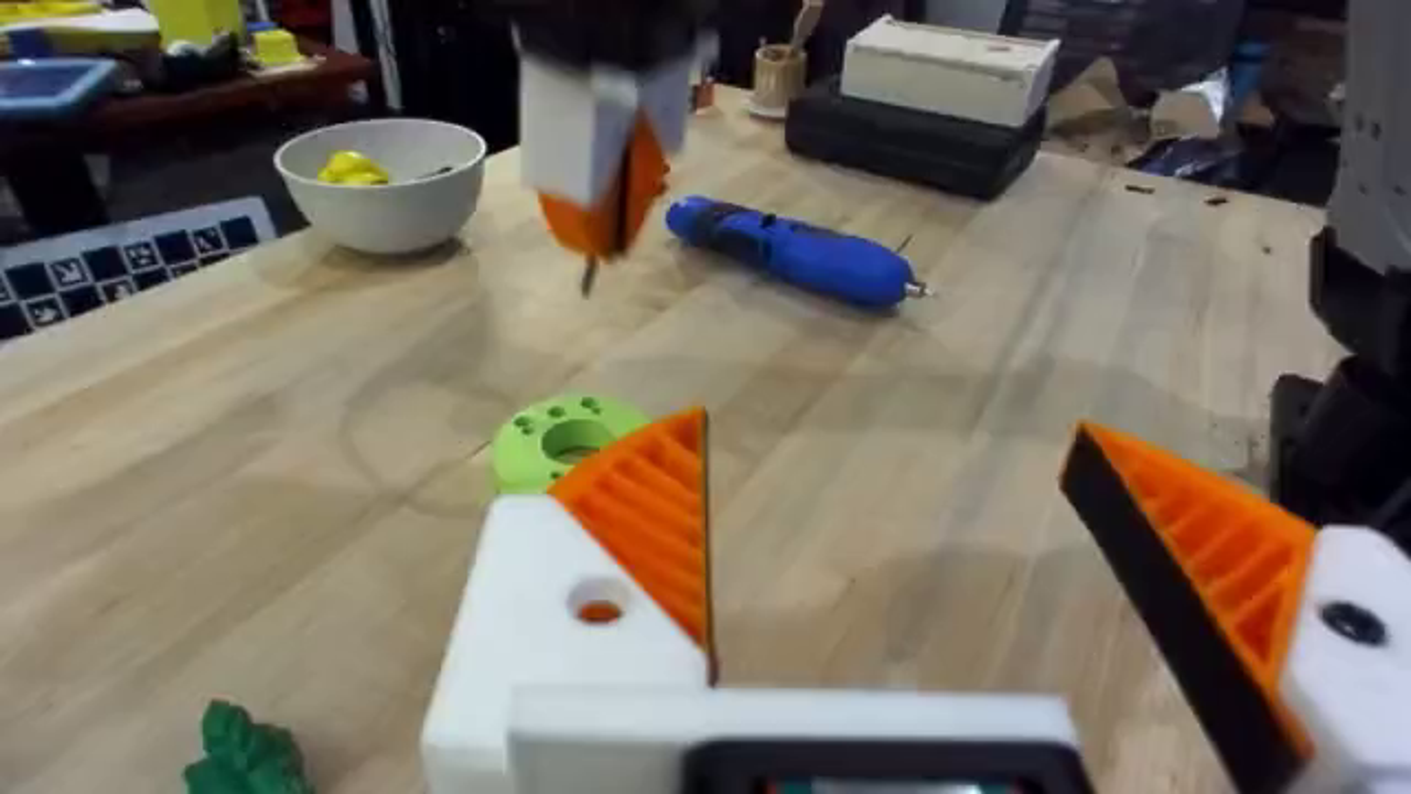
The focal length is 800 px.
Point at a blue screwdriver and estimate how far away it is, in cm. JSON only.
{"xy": [841, 265], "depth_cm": 57.0}
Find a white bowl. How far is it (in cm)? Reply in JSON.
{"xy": [384, 219], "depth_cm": 57.1}
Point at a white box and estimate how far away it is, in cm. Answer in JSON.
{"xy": [957, 73], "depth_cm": 77.1}
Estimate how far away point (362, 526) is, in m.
0.393
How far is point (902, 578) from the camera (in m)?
0.379
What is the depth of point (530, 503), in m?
0.153
